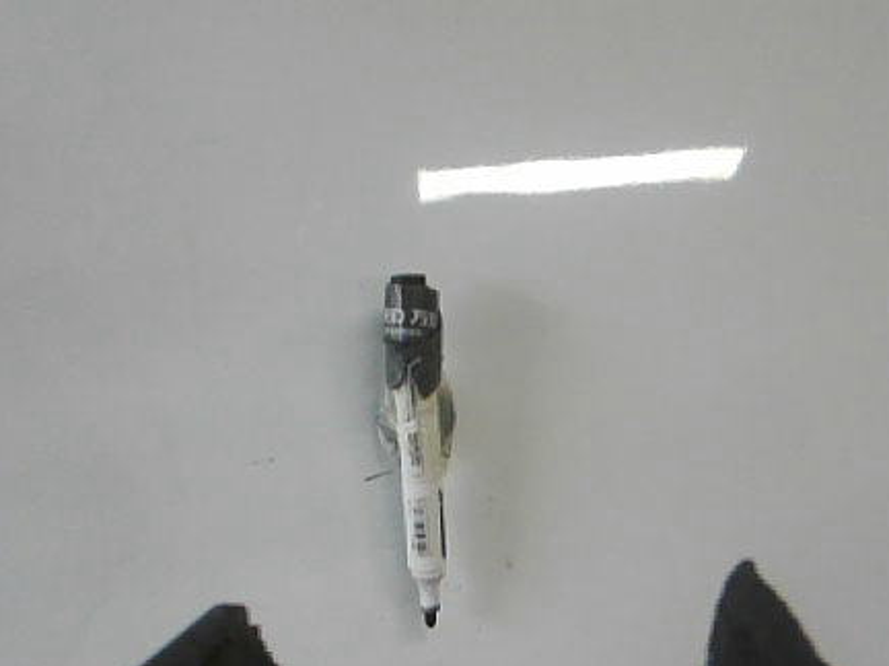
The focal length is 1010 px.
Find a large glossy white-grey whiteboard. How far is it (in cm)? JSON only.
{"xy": [850, 364], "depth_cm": 40.6}
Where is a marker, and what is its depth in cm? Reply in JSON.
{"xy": [416, 422], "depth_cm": 36.0}
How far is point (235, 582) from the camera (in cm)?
39.1
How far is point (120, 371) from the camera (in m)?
0.369
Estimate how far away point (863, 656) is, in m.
0.432
